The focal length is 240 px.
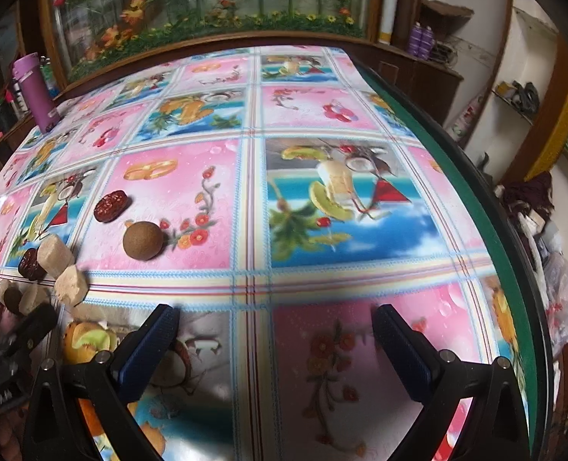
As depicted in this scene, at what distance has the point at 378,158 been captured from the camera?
0.185 m

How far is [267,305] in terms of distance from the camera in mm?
111

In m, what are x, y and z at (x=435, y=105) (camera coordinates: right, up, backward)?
(0.893, 0.735, -1.018)

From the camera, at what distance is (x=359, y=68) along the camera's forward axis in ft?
1.154

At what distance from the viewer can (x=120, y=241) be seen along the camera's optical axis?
0.422ft

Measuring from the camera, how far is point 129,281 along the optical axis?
11.3 cm

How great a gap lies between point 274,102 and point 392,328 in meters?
0.250

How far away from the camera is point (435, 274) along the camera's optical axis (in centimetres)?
12.2

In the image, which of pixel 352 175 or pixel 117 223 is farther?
pixel 352 175

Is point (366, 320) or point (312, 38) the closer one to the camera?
point (366, 320)

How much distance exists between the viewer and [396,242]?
0.135 m

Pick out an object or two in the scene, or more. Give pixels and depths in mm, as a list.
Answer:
- round brown fruit (143, 240): 111 mm

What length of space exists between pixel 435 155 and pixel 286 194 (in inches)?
6.81

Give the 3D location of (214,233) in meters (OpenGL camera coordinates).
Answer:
(-0.041, -0.002, -0.134)

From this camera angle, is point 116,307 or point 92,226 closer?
point 116,307

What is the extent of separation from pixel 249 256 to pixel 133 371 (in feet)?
0.274

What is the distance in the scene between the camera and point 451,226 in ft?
0.477

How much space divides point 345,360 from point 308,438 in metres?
0.042
